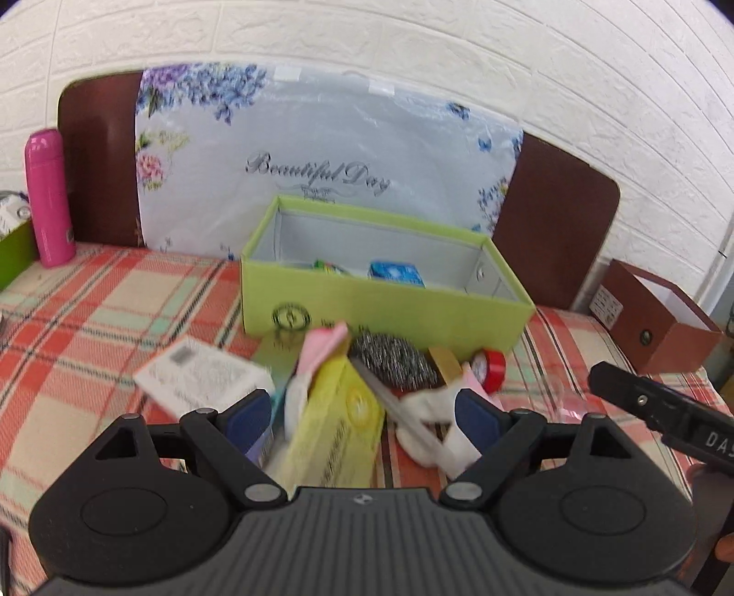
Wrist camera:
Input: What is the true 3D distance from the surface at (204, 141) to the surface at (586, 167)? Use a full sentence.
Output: The distance from the surface at (204, 141) to the surface at (586, 167) is 513 mm.
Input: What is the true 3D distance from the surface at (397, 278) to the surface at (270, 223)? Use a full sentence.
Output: The distance from the surface at (397, 278) to the surface at (270, 223) is 152 mm.
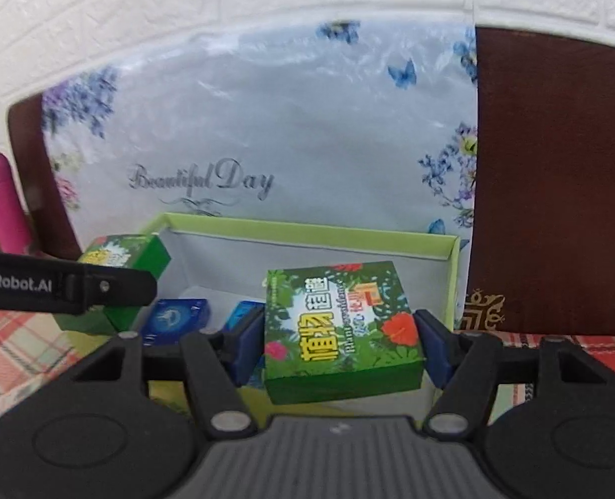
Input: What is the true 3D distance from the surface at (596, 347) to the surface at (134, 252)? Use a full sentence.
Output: The distance from the surface at (596, 347) to the surface at (134, 252) is 356 mm.
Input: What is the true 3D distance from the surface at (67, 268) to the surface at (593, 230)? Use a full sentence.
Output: The distance from the surface at (67, 268) to the surface at (593, 230) is 324 mm.
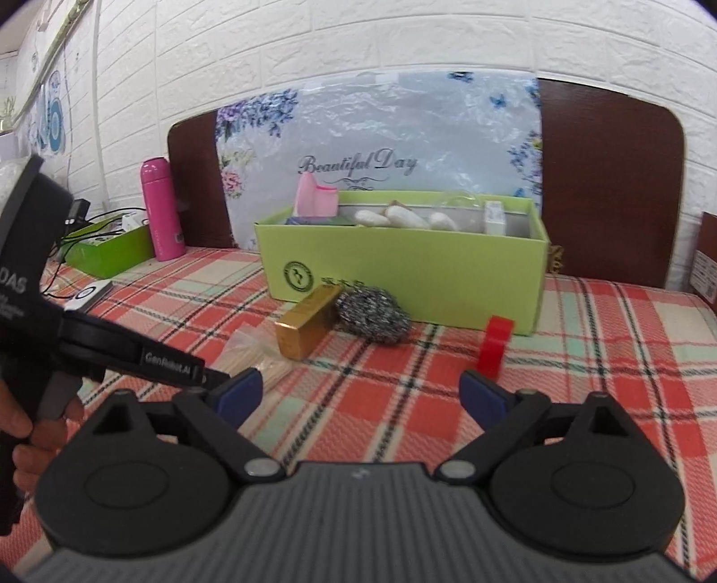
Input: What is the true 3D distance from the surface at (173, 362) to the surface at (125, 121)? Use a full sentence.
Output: The distance from the surface at (173, 362) to the surface at (125, 121) is 811 mm.
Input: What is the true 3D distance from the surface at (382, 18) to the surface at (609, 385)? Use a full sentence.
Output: The distance from the surface at (382, 18) to the surface at (609, 385) is 493 mm.
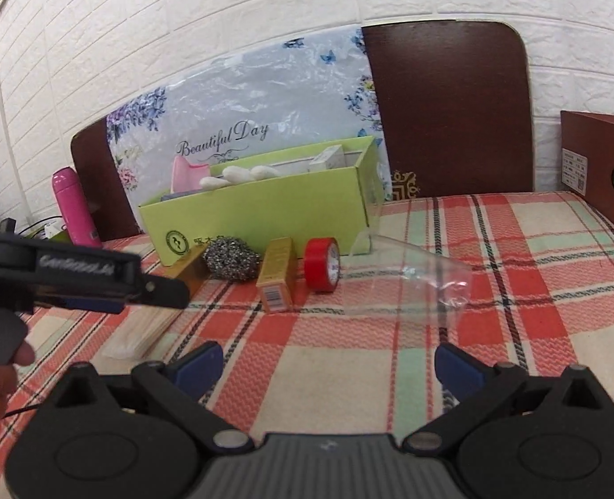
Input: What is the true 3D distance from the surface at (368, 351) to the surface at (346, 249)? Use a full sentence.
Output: The distance from the surface at (368, 351) to the surface at (346, 249) is 134 mm.
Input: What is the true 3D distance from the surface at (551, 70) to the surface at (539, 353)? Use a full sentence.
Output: The distance from the surface at (551, 70) to the surface at (539, 353) is 401 mm.
